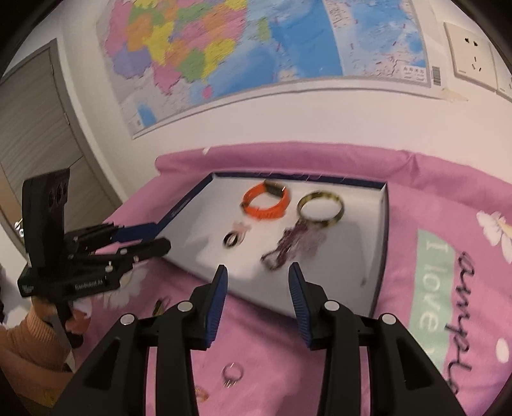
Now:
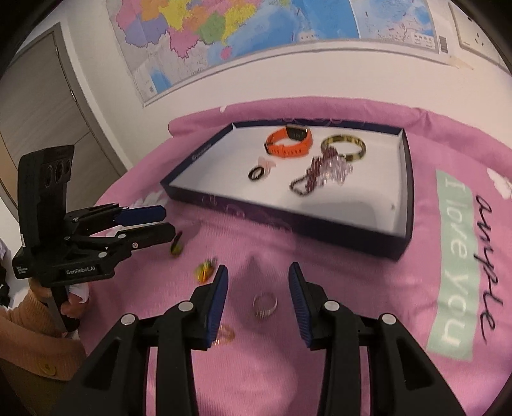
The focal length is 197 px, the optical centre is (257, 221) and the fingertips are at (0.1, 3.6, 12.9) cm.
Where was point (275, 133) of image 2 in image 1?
[252, 190]
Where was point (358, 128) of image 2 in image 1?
[338, 182]
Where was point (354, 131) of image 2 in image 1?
[334, 186]
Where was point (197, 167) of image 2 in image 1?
[177, 224]
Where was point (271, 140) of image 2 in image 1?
[248, 199]
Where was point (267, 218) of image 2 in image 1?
[238, 292]
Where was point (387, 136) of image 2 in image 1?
[369, 190]
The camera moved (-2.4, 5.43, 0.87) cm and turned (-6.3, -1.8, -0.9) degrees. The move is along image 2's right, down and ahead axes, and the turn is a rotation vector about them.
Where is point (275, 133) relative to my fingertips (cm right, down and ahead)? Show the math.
In image 1: (252, 190)
Lens distortion: too large to triangulate
Estimated depth ≈ 27.8 cm
Right of the camera ≈ 2.7 cm
Down from the camera ≈ -13.3 cm
Offset = (right, down, depth) - fingertips = (2.7, -13.3, 27.8) - (0.1, 3.6, 12.9) = (2.6, -16.9, 14.9) cm
Between the fingers? no
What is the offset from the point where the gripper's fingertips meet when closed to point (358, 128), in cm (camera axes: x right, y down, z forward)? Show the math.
In image 1: (338, 182)
Lens distortion: too large to triangulate
Estimated depth ≈ 22.4 cm
Right of the camera ≈ 14.0 cm
Down from the camera ≈ -12.9 cm
Offset = (right, down, depth) - fingertips = (14.0, -12.9, 22.4) - (0.1, 3.6, 12.9) = (13.9, -16.5, 9.5) cm
Between the fingers? no
